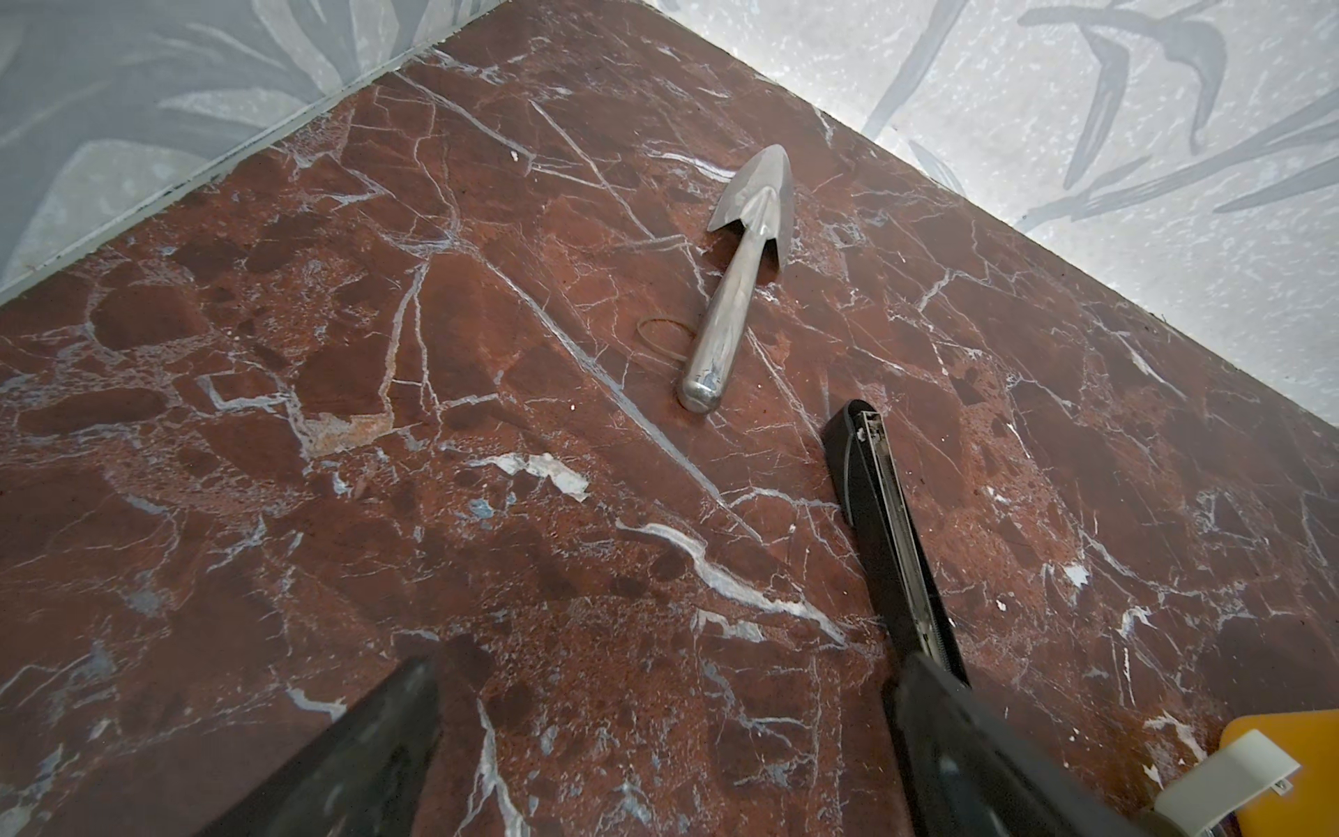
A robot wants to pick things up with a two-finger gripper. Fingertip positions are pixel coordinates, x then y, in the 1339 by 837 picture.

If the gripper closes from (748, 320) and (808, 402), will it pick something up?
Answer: No

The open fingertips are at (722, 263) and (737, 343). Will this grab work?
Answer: No

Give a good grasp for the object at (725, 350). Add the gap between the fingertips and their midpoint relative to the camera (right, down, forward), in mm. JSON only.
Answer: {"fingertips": [[709, 246], [770, 282]], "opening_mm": 49, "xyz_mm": [51, -99, 329]}

